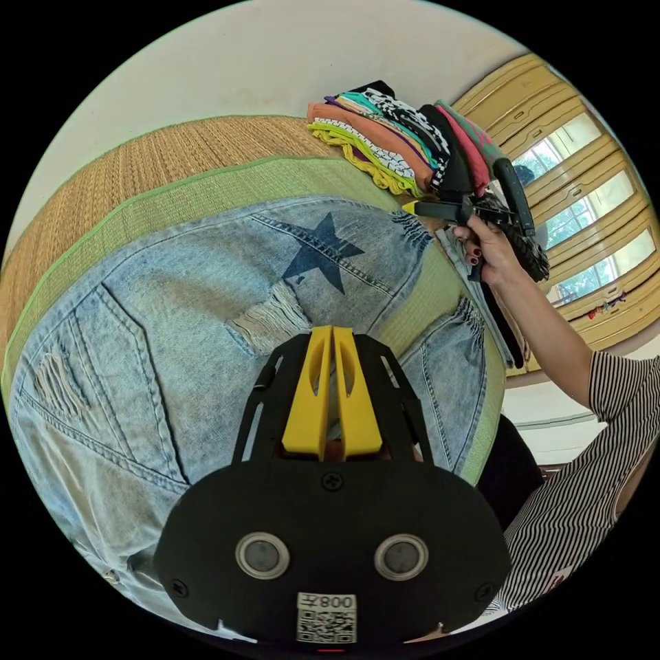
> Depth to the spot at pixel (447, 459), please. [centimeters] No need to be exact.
23 cm
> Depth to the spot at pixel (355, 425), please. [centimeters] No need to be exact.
7 cm
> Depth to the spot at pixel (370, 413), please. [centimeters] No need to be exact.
7 cm
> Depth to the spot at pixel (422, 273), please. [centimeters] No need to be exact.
33 cm
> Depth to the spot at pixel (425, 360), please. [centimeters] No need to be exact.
26 cm
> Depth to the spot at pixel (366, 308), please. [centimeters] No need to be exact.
24 cm
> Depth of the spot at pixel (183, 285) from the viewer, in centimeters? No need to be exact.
15 cm
